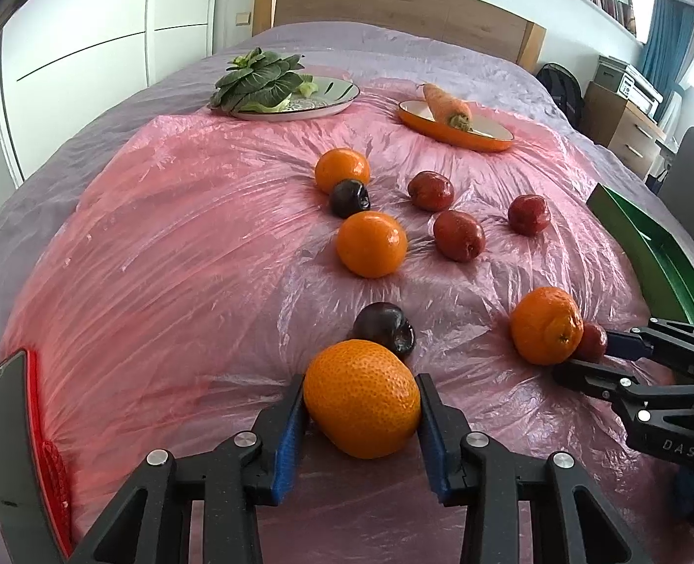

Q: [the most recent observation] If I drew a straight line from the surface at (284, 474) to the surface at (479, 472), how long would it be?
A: 5.0 cm
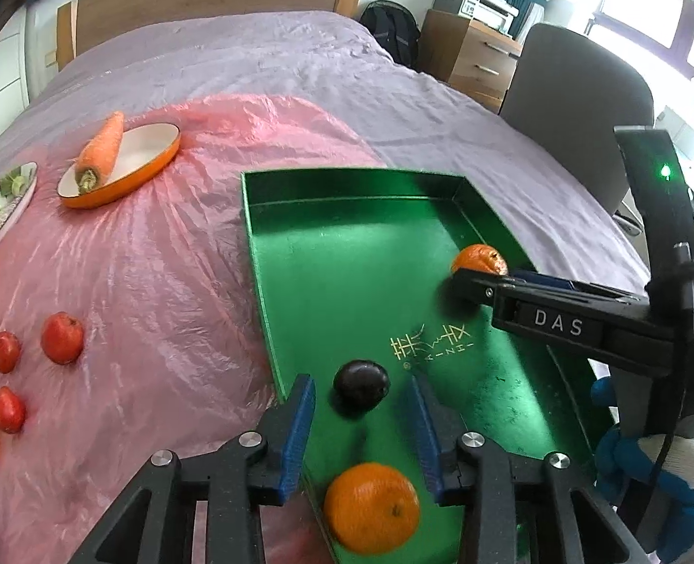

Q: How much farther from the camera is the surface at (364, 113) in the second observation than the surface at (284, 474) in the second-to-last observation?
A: 35.9 cm
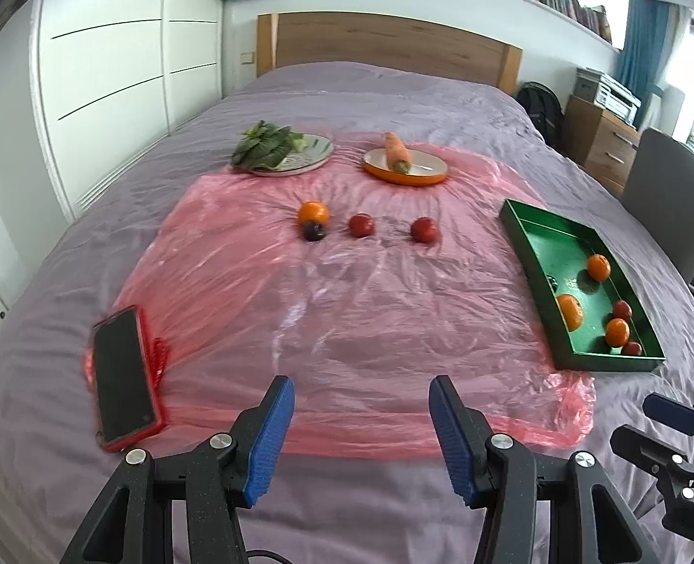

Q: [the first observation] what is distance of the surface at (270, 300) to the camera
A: 13.7 cm
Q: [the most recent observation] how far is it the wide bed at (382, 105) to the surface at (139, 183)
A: 83.7 cm
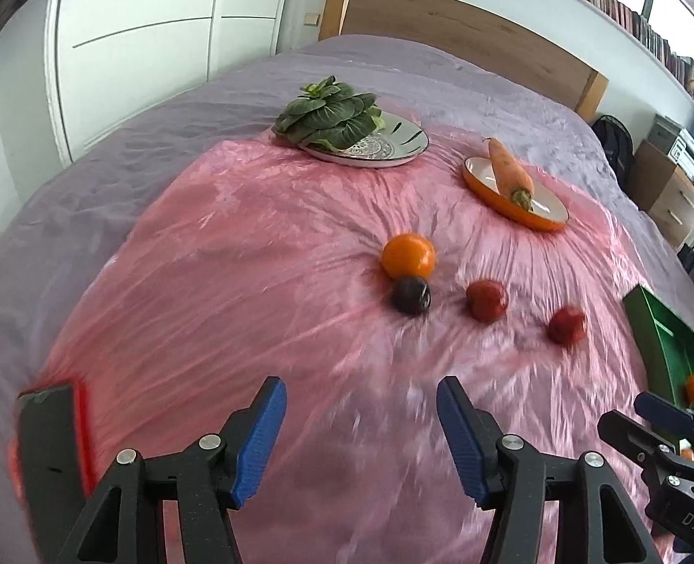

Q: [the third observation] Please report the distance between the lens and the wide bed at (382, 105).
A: 95.5 cm
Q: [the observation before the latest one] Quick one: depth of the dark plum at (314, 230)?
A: 36.9 cm
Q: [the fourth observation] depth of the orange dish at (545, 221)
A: 30.7 cm
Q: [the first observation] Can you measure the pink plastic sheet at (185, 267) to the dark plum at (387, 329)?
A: 10.6 cm
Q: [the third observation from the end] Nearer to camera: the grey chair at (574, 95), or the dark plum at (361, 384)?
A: the dark plum
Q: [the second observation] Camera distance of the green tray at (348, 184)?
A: 25.0 cm
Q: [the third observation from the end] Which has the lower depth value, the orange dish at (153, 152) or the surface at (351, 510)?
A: the surface at (351, 510)
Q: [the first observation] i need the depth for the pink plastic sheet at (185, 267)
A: 14.2 cm
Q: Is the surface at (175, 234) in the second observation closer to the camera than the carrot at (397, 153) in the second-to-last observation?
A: yes
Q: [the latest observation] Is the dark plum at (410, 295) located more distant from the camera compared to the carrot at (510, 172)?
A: no
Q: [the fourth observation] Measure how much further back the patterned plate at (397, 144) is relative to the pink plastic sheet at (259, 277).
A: 21.4 cm
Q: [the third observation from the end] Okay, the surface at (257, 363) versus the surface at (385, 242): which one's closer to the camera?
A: the surface at (257, 363)
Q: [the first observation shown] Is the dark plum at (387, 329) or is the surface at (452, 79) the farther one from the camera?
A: the surface at (452, 79)
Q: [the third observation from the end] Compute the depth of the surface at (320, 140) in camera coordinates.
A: 31.6 cm
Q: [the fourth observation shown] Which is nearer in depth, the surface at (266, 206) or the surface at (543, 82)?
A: the surface at (266, 206)
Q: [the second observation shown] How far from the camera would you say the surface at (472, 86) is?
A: 130.9 cm
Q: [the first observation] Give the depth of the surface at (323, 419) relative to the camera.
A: 8.9 cm
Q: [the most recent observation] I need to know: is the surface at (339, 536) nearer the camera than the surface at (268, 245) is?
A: yes
